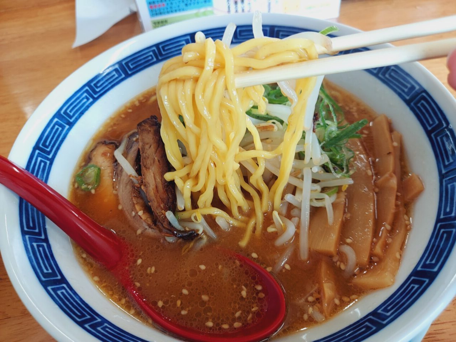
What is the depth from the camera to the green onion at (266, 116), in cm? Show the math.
Edge pixels: (249, 109), (282, 124)
Physical span parallel to the image plane ≈ 2.1 cm
Span in pixels = sqrt((282 - 249)^2 + (124 - 109)^2) = 36 px
Focal length ≈ 330 px
Depth = focal length * physical span / span in pixels = 330 * 2.1 / 36 = 19.2 cm
